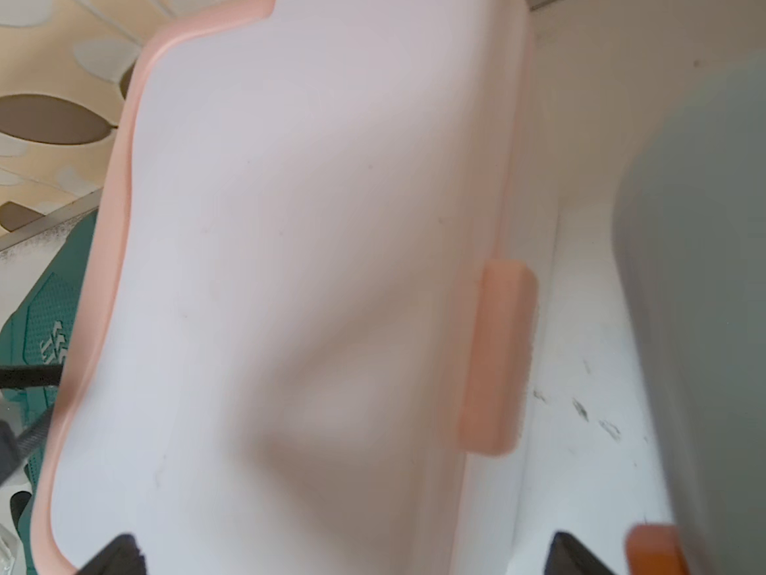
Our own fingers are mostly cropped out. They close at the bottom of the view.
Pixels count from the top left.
Aligning the claw with the lid at (309, 264) in the end effector's frame takes 0.008 m to the left and 0.044 m up.
Ignoring sideways offset, the lid at (309, 264) is ahead of the fingertips along the gripper's axis by 0.051 m.
